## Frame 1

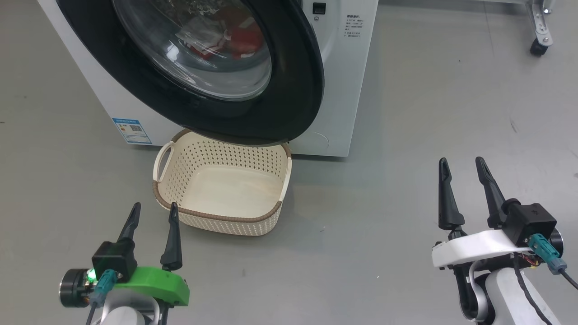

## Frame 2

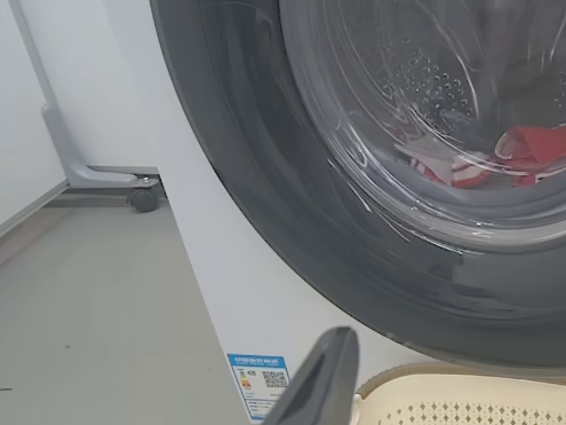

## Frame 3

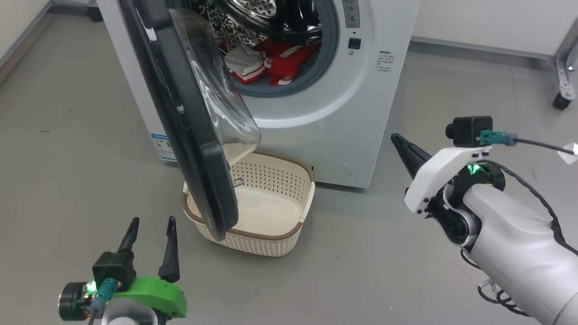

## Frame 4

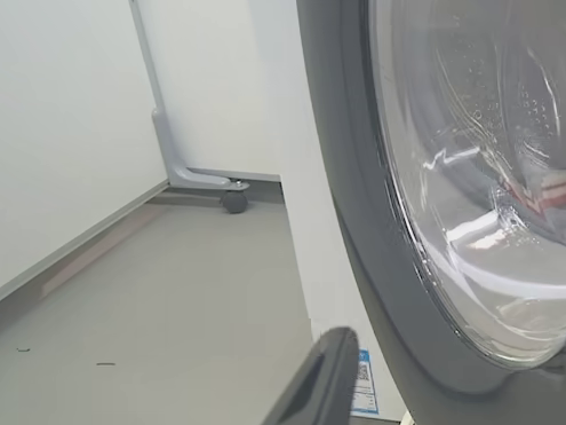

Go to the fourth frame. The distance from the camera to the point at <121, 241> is 1.351 m.
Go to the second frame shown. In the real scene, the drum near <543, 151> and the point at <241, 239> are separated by 0.286 m, point to point.
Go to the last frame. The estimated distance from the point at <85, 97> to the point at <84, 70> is 0.050 m.
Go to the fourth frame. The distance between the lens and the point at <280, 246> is 1.197 m.
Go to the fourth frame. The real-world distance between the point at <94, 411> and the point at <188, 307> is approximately 0.249 m.
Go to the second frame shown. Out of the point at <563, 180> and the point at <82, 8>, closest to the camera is the point at <563, 180>.
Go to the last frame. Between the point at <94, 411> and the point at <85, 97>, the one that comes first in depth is the point at <94, 411>.
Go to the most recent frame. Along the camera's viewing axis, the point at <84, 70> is 1.199 m out.
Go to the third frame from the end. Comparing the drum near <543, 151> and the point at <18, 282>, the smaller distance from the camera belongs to the drum near <543, 151>.
